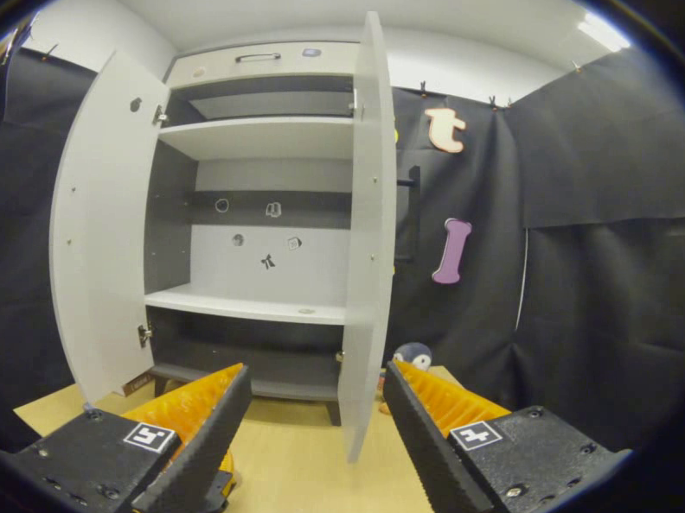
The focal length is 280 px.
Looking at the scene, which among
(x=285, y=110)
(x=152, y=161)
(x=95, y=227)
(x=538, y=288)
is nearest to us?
(x=95, y=227)

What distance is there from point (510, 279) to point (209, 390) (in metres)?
1.274

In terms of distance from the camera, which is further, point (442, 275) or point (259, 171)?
point (442, 275)

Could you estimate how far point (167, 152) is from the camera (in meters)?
0.559

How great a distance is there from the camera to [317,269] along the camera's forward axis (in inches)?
32.77

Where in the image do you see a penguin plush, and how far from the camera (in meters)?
(413, 355), 0.673 meters

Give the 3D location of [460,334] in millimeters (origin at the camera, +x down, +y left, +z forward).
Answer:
(398, -547, 1143)

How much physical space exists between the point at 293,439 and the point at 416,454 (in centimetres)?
64.2

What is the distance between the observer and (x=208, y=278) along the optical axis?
81.8 centimetres

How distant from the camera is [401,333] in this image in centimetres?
113.2

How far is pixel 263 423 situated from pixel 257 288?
1.528 ft

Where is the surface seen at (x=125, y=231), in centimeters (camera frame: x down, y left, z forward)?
(-6.2, 45.2, 45.1)

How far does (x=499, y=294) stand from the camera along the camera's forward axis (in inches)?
43.18

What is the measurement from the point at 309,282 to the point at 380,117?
25.04 inches

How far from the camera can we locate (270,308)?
2.002 ft

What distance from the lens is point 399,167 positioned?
1070 mm

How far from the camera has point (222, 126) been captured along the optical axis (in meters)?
0.502

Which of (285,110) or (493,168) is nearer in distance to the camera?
(285,110)
